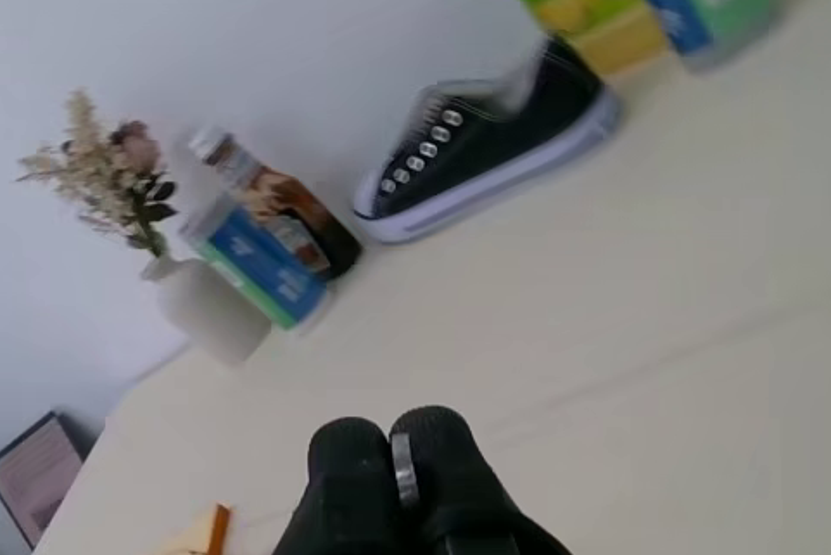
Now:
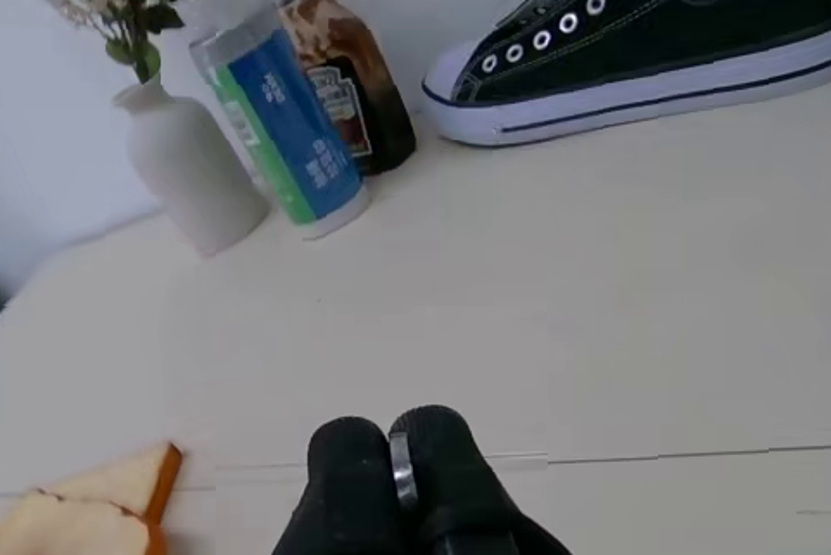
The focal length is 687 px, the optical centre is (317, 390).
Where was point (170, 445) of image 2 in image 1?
[218, 505]
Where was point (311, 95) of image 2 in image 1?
[271, 240]
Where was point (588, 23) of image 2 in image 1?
[442, 147]
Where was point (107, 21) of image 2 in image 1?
[124, 225]
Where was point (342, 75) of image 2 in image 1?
[292, 218]
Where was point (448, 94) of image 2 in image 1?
[369, 212]
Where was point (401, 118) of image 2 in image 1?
[343, 235]
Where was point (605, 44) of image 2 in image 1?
[457, 158]
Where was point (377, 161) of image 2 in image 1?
[335, 268]
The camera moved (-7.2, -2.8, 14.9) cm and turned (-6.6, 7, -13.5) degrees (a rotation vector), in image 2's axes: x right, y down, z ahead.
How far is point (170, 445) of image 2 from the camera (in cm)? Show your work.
Same point in image 1: (218, 505)
Lens distortion: small
With the camera's turn undone = (218, 505) rotated by (6.6, -7, 13.5) degrees = (117, 391)
Shift in y = 391 - 445 = -54 px
Pixels from centre = 391 - 390 = 1 px
Depth = (focal length · move down - pixels from centre · move ahead) / shift = (687 · (-2.8) - 1 · 14.9) / (-54) = (-1923.6 - 14.9) / (-54) = -1938.5 / (-54) = 35.9 cm
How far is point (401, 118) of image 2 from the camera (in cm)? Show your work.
Same point in image 1: (343, 235)
Lens distortion: small
With the camera's turn undone = (343, 235) rotated by (6.6, -7, 13.5) degrees = (305, 151)
Shift in x = 305 - 401 = -96 px
Pixels from centre = 305 - 317 = -12 px
Depth = (focal length · move right - pixels from centre · move ahead) / shift = (687 · (-7.2) - (-12) · 14.9) / (-96) = (-4946.4 - (-178.8)) / (-96) = -4767.6 / (-96) = 49.7 cm
